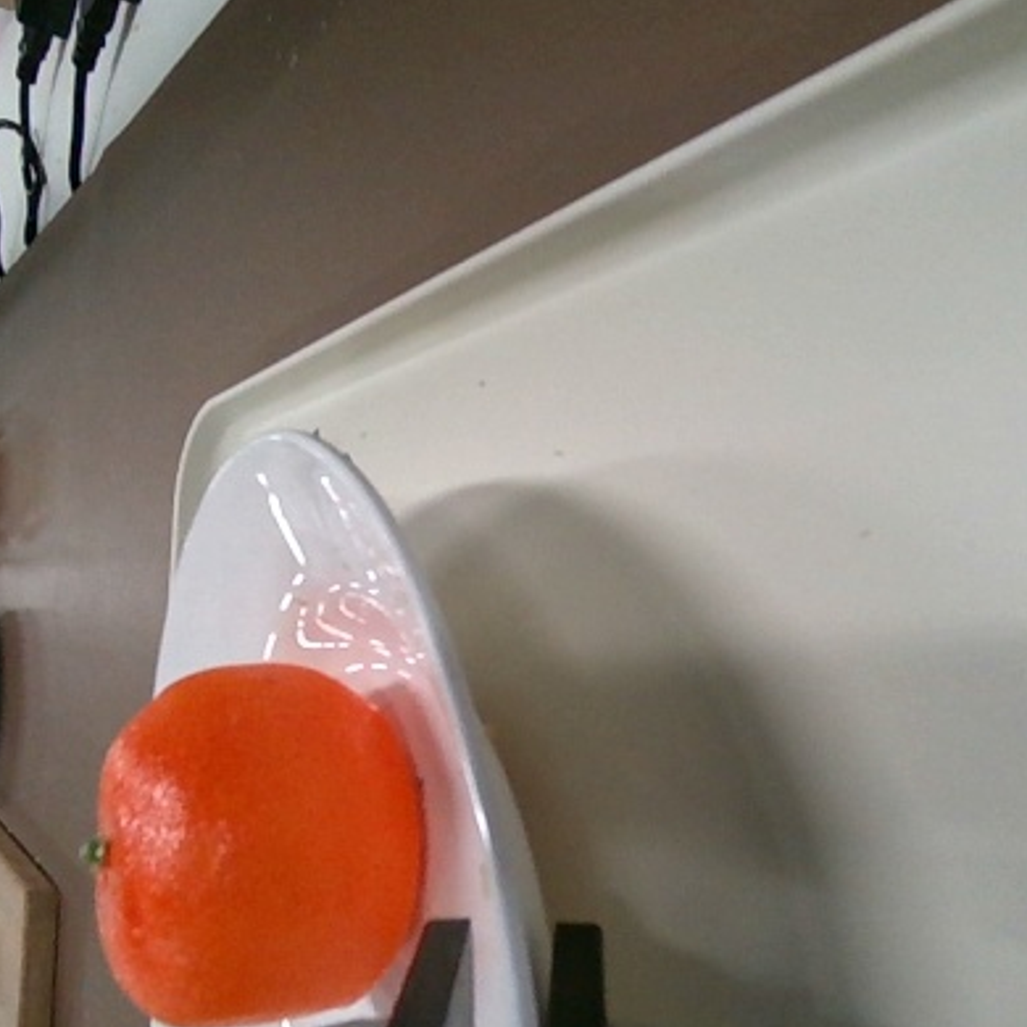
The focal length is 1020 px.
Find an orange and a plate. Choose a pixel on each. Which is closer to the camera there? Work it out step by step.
Orange: at (262, 846), depth ~ 17.5 cm
Plate: at (296, 572), depth ~ 23.4 cm
Comparison: 17.5 < 23.4
Answer: orange
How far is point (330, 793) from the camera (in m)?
0.183
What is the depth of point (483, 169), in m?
0.239
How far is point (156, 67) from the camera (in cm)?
47.0
